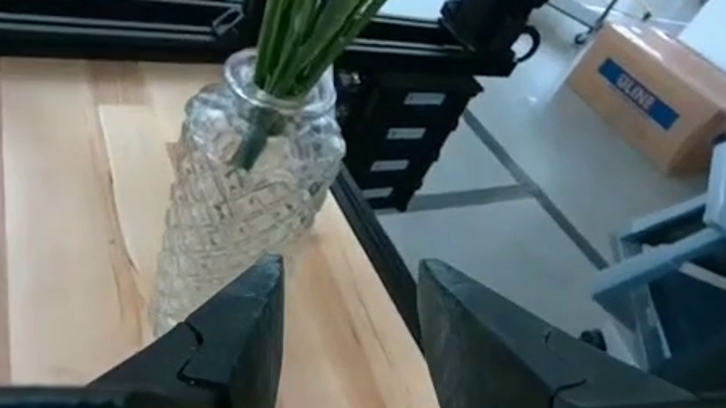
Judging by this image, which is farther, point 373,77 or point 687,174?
point 687,174

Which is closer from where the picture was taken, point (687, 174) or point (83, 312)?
point (83, 312)

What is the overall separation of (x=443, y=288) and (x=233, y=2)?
396mm

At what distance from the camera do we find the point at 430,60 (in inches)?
19.58

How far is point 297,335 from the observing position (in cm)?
25.4

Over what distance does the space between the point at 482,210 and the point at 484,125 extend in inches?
22.66

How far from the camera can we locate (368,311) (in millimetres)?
281

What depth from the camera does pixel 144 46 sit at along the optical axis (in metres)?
0.36

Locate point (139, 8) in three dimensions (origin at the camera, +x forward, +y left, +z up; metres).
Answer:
(0.381, 0.170, 0.148)

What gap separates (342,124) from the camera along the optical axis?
50.7 centimetres

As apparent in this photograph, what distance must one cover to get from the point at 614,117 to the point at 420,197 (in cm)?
135.7

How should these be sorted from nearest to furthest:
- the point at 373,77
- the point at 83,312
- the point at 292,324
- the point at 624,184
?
the point at 83,312, the point at 292,324, the point at 373,77, the point at 624,184

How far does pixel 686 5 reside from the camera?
3838 mm

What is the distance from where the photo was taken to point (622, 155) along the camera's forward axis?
8.124 feet

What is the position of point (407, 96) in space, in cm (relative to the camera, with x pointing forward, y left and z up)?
(50.0, -4.1, 10.1)

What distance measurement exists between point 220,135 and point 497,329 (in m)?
0.10

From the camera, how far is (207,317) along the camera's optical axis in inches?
3.00

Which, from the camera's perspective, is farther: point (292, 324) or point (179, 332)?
point (292, 324)

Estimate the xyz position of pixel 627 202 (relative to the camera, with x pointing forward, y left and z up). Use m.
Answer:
(2.177, -1.033, 0.007)

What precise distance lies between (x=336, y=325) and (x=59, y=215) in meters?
0.15

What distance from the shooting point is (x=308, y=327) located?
25.9 cm

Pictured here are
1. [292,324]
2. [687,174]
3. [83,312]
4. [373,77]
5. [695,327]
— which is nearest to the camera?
[83,312]

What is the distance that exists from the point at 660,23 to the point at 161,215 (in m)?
3.85
